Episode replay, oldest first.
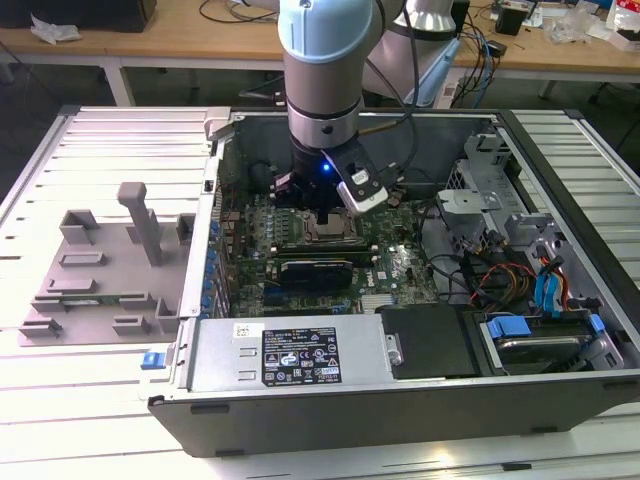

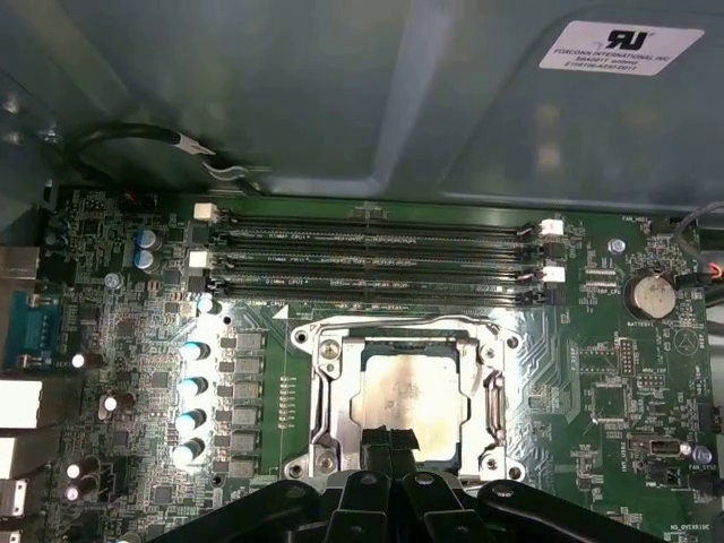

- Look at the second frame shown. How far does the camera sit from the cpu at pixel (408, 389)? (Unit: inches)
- 7.5 inches
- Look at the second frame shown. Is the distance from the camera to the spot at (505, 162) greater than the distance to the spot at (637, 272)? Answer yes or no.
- no
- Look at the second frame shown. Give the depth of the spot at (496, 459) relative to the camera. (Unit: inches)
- 7.5 inches
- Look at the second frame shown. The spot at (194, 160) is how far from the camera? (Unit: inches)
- 6.9 inches
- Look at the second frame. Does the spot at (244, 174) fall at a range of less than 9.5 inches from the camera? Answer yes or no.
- yes
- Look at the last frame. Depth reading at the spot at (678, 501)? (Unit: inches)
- 7.8 inches
